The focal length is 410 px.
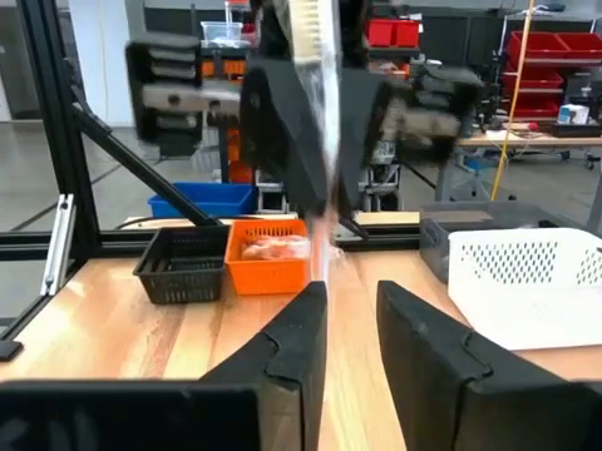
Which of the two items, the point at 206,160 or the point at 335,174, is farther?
the point at 206,160

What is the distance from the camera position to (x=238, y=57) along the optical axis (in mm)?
2457

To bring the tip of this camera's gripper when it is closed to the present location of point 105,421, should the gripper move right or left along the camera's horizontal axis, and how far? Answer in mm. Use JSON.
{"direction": "left", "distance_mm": 30}

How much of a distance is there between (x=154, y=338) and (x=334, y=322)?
0.681 ft

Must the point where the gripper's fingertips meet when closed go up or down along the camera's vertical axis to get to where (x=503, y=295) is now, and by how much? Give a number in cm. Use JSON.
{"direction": "down", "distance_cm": 5.1}

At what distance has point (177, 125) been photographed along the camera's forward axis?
0.715 ft

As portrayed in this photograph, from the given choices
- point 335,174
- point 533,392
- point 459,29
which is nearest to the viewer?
point 533,392

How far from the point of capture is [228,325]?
0.483 meters

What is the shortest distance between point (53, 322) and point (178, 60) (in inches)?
16.86

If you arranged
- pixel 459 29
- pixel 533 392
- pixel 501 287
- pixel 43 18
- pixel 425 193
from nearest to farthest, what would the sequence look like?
pixel 533 392 < pixel 501 287 < pixel 43 18 < pixel 425 193 < pixel 459 29

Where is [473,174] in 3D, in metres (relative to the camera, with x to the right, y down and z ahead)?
(1.538, -0.452, 3.562)

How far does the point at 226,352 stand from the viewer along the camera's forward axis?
437 mm

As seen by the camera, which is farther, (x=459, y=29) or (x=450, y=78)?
(x=459, y=29)

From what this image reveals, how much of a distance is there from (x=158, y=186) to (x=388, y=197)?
187.9 centimetres

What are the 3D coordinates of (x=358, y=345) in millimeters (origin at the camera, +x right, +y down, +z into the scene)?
(63, 133, 445)

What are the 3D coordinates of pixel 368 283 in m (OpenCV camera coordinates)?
(0.095, 0.083, 0.572)

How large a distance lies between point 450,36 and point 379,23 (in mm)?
2519

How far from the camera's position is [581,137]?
2.206 meters

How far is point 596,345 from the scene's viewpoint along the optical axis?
17.21 inches

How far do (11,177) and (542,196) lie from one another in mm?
4743

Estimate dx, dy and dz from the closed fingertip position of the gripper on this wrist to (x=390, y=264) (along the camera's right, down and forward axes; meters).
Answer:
(0.126, 0.042, 0.516)

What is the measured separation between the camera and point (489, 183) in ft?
11.657

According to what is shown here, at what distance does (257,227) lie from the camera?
0.641 meters

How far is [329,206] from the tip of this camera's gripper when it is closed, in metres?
0.052

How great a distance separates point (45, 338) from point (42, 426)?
1.681 ft

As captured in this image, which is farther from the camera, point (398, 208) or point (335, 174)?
point (398, 208)

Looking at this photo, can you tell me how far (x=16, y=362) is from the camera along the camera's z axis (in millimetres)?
423
